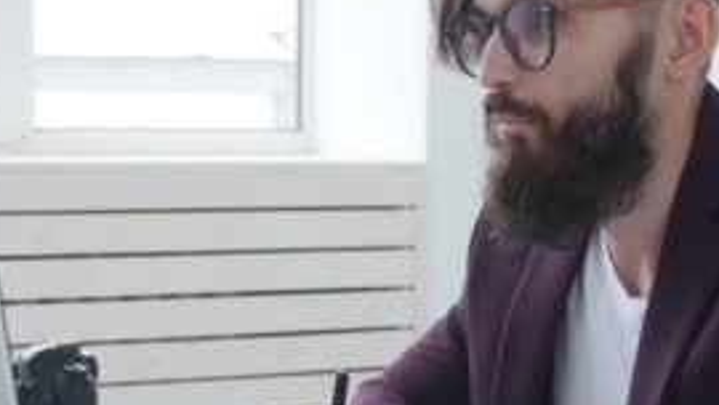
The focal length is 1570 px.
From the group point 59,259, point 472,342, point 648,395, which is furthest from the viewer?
point 59,259

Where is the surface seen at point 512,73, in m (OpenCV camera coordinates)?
(0.14, -0.12, 1.44)

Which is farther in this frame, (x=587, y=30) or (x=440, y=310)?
(x=440, y=310)

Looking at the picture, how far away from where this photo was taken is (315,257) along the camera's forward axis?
10.2 feet

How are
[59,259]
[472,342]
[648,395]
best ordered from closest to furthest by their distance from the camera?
1. [648,395]
2. [472,342]
3. [59,259]

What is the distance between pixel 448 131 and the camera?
323 cm

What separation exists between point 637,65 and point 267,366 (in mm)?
1747

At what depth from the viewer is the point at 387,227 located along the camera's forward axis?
318cm

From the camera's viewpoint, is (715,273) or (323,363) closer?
(715,273)

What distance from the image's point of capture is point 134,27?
3370 mm

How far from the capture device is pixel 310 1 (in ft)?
11.7

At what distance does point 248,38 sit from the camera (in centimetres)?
351

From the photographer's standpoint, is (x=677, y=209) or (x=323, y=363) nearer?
(x=677, y=209)

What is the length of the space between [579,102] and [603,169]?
6 centimetres

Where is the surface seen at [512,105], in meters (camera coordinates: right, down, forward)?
(0.14, -0.09, 1.47)

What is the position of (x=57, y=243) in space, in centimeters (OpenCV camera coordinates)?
(-56, 8, 288)

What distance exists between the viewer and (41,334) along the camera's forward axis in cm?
288

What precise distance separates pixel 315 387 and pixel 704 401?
1.89 m

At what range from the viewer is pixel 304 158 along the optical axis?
332cm

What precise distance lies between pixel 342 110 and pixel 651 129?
6.62 feet

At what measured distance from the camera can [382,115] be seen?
10.9ft

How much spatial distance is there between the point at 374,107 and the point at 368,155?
4.0 inches

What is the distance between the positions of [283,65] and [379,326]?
2.31ft
